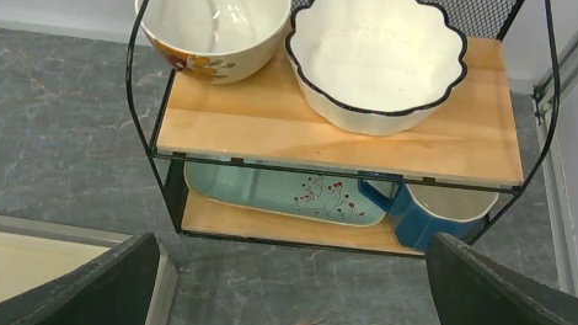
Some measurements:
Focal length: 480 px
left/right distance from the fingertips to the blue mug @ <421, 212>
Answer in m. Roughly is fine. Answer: 0.11 metres right
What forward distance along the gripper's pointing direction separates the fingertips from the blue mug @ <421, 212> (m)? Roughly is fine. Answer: 0.16 metres
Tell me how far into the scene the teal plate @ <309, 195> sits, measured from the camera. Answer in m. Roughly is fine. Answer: 0.51 metres
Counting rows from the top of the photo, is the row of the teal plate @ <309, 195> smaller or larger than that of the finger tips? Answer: smaller
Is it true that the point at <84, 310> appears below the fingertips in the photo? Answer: yes
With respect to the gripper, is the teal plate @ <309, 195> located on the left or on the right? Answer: right
